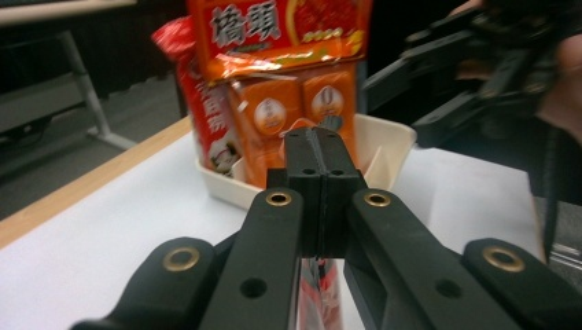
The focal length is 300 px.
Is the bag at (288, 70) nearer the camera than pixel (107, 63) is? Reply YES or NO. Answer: YES
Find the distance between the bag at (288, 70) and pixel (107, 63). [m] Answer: 2.280 metres
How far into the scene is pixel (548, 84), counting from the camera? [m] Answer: 0.173 metres
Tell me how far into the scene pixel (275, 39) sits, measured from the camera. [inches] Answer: 11.8 inches
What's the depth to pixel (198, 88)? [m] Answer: 0.301 metres
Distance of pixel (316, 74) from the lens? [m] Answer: 0.323 metres
